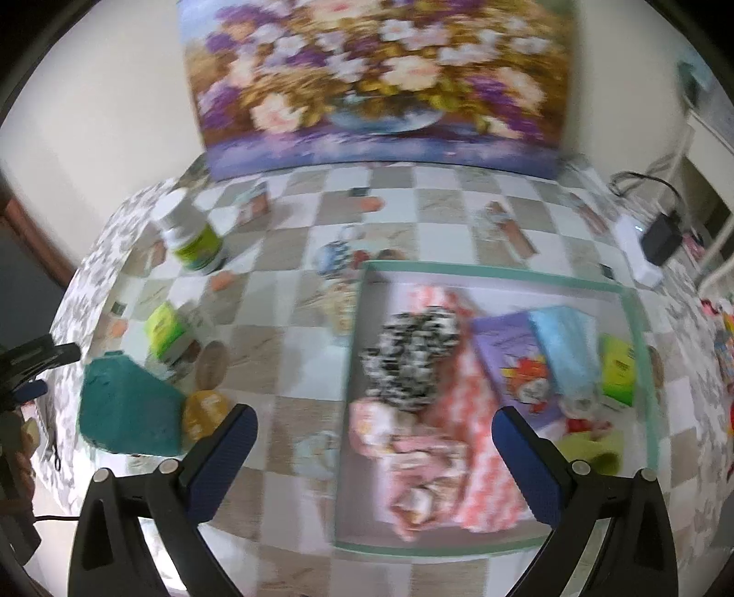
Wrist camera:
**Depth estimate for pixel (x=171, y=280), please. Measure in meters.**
Pixel (x=171, y=280) sits about 0.309 m away.

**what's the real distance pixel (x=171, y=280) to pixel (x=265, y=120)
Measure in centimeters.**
Looks like 28.1 cm.

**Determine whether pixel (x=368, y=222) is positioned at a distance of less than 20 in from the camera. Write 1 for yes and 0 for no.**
1

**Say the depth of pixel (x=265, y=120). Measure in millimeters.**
Its depth is about 334 mm.

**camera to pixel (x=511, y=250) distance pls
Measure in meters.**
The depth is 0.285 m.

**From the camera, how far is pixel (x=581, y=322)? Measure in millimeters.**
Somewhere near 213 mm.

